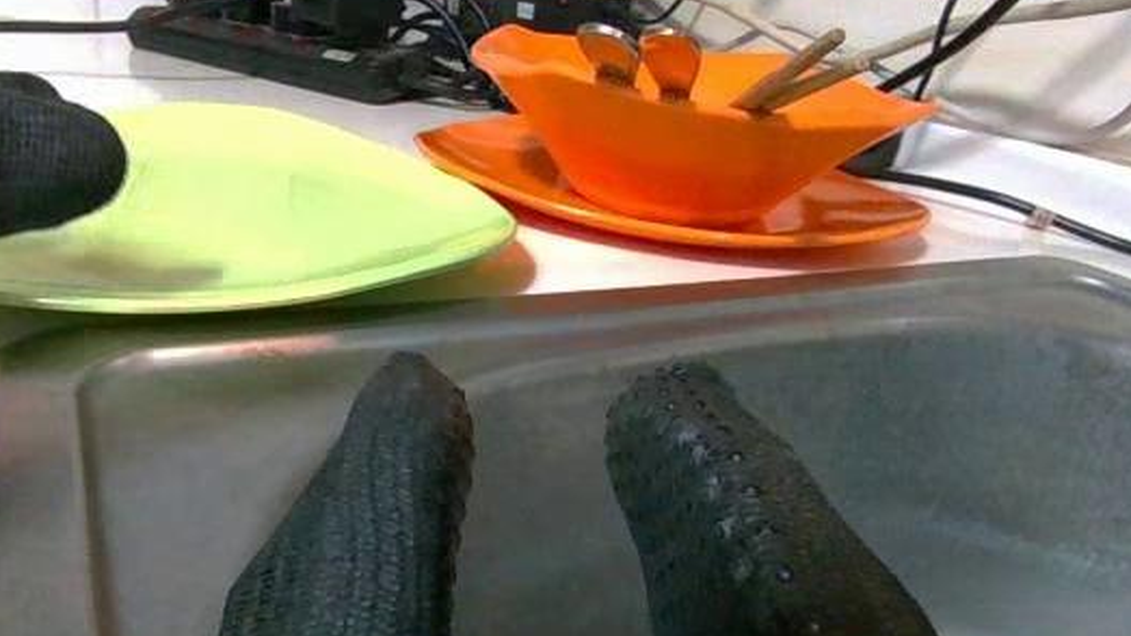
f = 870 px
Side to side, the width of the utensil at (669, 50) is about 1.9 centimetres.
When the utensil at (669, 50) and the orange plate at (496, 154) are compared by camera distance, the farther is the orange plate.
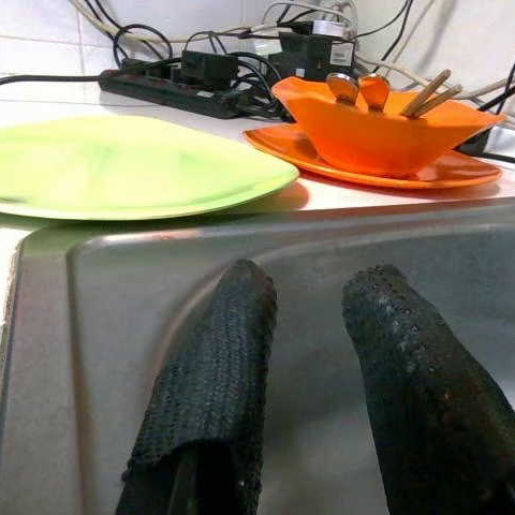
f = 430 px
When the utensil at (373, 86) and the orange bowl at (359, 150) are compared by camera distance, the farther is the orange bowl.
